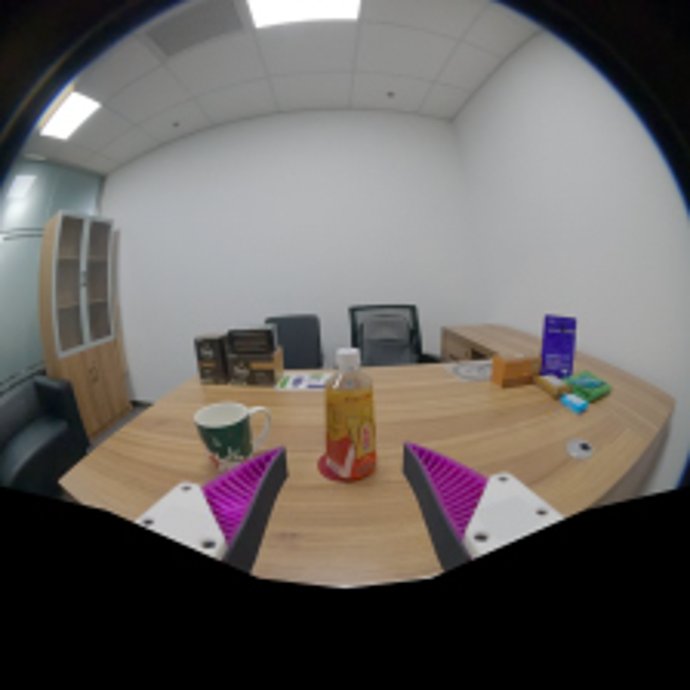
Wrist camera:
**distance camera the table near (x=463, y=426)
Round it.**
48 cm

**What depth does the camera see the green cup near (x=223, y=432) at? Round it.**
33 cm

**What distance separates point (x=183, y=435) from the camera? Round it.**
45 cm

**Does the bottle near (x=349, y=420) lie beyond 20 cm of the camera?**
yep

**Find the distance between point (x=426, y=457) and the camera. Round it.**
12 cm

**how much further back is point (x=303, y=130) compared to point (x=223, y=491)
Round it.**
154 cm

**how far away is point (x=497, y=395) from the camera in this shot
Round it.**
60 cm

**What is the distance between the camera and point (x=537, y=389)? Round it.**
60 cm

